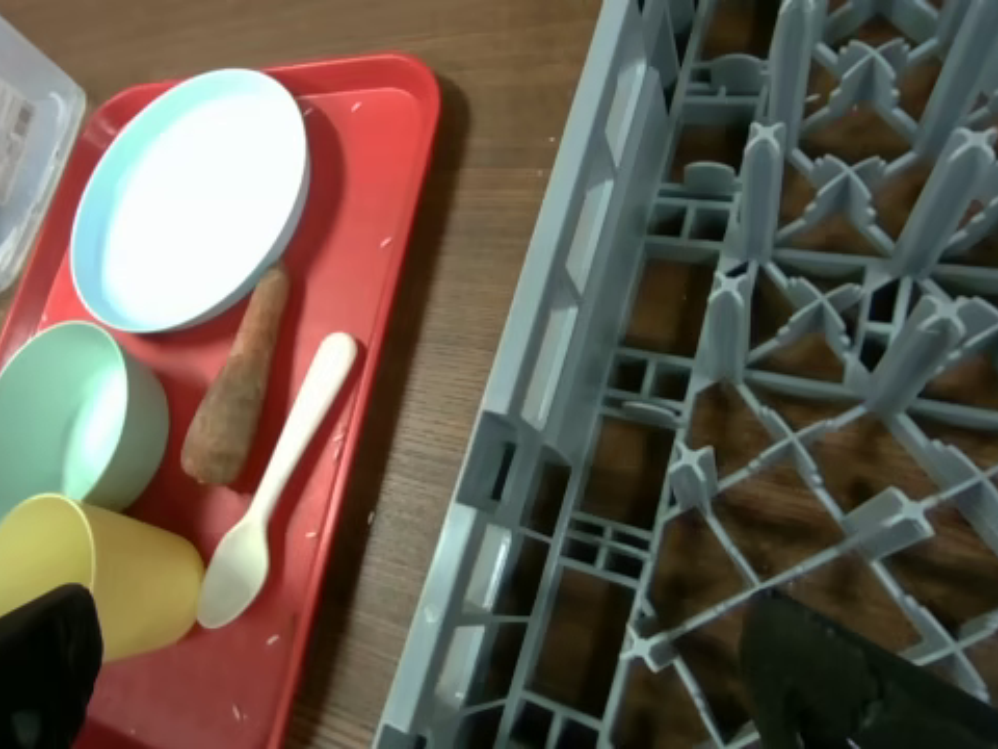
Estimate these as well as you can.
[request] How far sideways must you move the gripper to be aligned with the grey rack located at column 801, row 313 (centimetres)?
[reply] 13.8 centimetres to the right
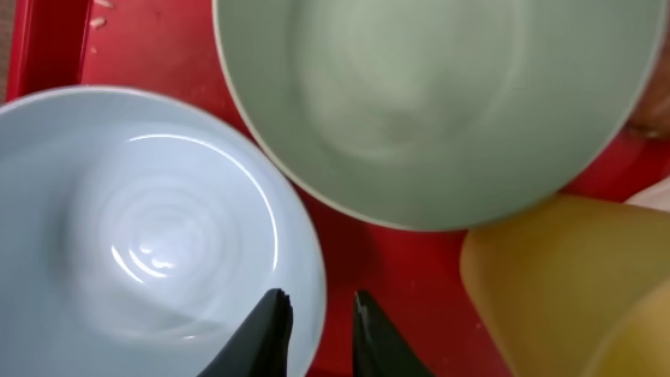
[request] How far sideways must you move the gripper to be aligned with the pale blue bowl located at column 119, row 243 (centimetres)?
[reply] 8.1 centimetres to the left
